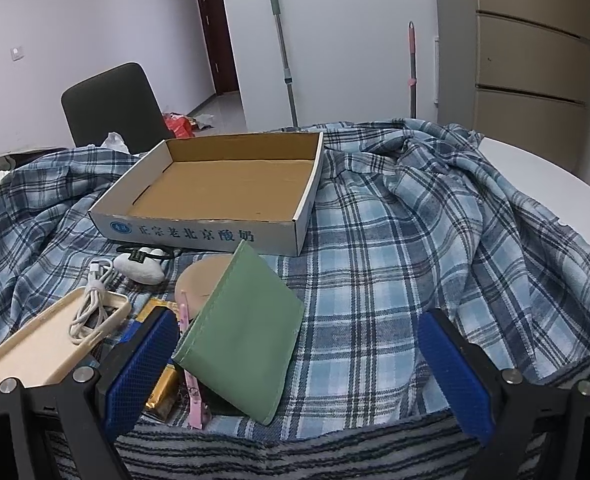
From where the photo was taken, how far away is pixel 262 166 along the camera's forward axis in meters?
0.398

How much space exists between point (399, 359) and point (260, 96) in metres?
1.422

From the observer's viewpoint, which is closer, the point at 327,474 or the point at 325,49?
the point at 327,474

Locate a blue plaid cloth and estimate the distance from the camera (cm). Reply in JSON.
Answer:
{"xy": [396, 240], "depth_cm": 26.9}

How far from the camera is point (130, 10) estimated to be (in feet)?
6.205

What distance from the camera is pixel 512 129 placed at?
0.818 m

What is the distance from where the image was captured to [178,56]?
2.857 meters

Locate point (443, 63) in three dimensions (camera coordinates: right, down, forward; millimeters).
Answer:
(646, -750, 1054)

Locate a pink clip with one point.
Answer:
(194, 385)

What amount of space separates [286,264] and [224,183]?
0.552 ft

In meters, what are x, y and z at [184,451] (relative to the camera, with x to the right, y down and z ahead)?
(-0.058, 0.112, 0.126)

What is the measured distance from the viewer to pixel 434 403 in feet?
0.485

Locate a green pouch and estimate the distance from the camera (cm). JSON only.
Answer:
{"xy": [246, 335], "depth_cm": 16.5}

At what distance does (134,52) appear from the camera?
2.114m

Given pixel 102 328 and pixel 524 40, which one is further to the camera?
pixel 524 40

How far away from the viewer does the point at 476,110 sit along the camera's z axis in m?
0.817

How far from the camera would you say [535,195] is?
0.971ft

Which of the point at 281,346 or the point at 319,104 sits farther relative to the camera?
the point at 319,104

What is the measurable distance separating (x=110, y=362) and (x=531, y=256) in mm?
304

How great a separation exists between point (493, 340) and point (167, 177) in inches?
16.76

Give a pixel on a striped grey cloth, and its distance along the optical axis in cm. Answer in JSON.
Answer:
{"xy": [346, 465], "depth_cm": 10.9}
